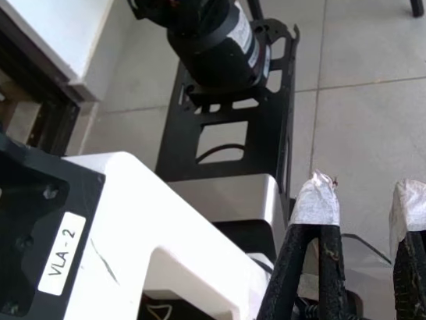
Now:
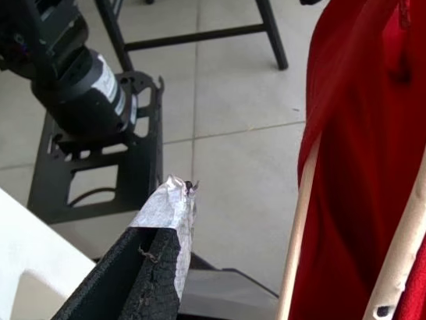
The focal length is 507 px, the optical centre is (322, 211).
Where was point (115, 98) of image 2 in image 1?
[249, 49]
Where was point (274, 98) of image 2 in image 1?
[406, 49]
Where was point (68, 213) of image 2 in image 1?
[195, 170]
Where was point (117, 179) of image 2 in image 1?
[246, 136]
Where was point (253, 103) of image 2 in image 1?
[383, 53]
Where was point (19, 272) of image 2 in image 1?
[150, 249]
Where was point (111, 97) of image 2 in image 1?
[245, 48]
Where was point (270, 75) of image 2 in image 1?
[403, 22]
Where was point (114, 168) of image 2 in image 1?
[244, 124]
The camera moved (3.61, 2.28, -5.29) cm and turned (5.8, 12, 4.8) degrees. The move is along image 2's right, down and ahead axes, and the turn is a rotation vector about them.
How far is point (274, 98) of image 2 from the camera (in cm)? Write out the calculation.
Same point in image 1: (406, 49)
Lens distortion: small
With the camera's turn undone = (406, 49) rotated by (-5.8, -12, -4.8) degrees = (287, 104)
Parallax in x = 287 - 274 = 13 px
Pixels from centre = 287 - 322 = -35 px
Depth = (focal length * move right - pixels from centre * move ahead) / parallax = (507 * 3.61 - (-35) * (-5.29)) / 13 = (1830.27 - 185.15) / 13 = 1645.12 / 13 = 126.5 cm
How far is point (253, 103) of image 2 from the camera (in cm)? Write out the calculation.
Same point in image 1: (383, 53)
Lens distortion: small
With the camera's turn undone = (383, 53) rotated by (-5.8, -12, -4.8) degrees = (265, 108)
Parallax in x = 265 - 253 = 12 px
Pixels from centre = 265 - 322 = -57 px
Depth = (focal length * move right - pixels from centre * move ahead) / parallax = (507 * 3.61 - (-57) * (-5.29)) / 12 = (1830.27 - 301.53) / 12 = 1528.74 / 12 = 127.4 cm
